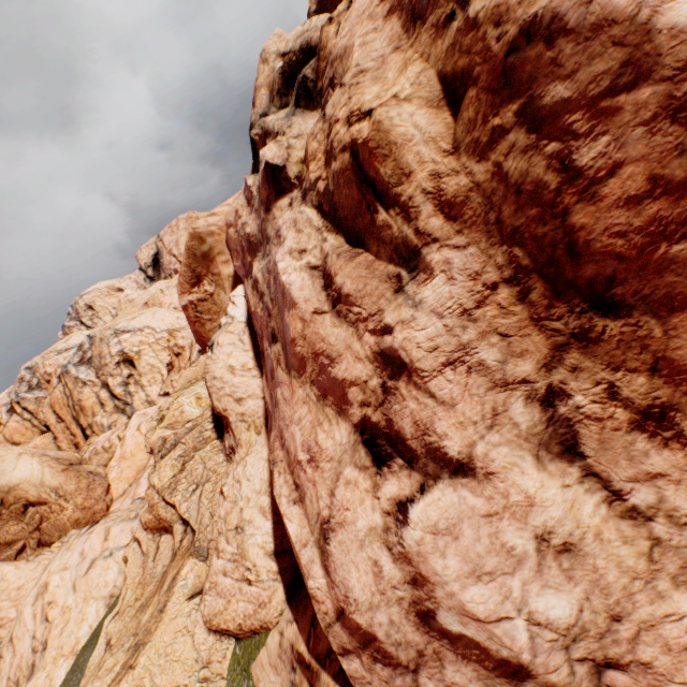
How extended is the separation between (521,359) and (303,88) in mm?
5682

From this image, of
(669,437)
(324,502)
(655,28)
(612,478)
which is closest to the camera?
(655,28)

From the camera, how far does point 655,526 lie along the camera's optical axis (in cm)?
183

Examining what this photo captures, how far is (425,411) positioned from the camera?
238 cm

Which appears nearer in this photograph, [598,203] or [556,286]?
[598,203]

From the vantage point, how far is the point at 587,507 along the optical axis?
194 centimetres

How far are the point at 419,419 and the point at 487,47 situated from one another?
7.90ft

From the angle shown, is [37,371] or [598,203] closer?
[598,203]

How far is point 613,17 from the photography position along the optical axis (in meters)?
1.52

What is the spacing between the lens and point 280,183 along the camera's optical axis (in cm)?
450

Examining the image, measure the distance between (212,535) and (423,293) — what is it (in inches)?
219

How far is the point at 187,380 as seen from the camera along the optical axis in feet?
27.9

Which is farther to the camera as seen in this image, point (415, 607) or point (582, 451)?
point (415, 607)

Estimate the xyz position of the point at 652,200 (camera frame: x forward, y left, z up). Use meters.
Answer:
(1.53, -1.38, 0.64)

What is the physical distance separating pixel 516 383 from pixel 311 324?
1.81 meters

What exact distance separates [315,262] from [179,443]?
5.32 m

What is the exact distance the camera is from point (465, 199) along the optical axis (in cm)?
221

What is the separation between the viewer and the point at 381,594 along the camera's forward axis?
2447mm

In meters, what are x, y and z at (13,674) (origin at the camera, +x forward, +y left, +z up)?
(8.74, 8.40, -8.43)

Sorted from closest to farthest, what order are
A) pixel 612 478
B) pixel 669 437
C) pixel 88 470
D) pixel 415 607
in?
pixel 669 437 → pixel 612 478 → pixel 415 607 → pixel 88 470

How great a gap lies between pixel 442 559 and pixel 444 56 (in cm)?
346

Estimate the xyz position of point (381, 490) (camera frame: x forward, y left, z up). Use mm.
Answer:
(2574, -286, -1098)

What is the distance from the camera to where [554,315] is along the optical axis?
190 cm
